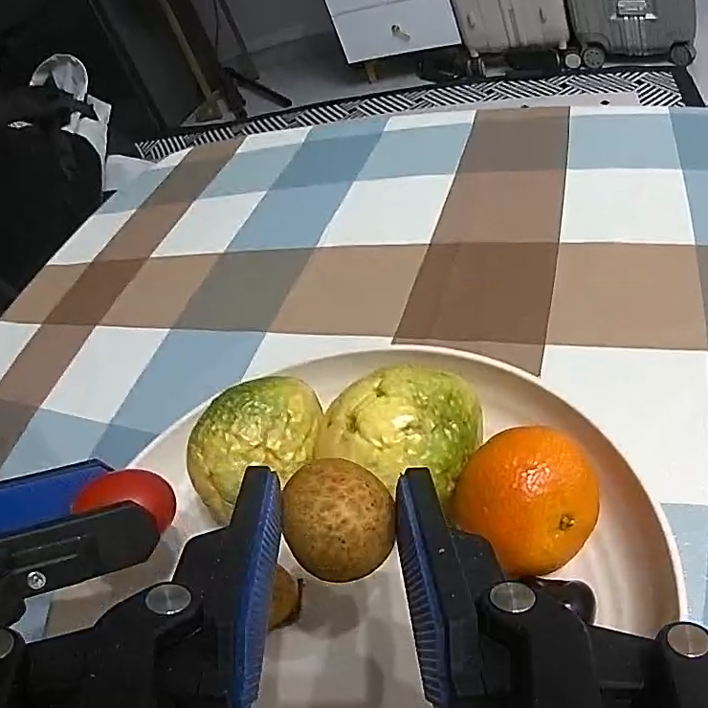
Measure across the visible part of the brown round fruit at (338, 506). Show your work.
Real span ≈ 2.8 cm
Edge pixels: (338, 459), (338, 583)
Apparent span = 583 - 459 = 124 px
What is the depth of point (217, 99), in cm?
199.2
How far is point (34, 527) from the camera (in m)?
0.136
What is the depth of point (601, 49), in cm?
125.6
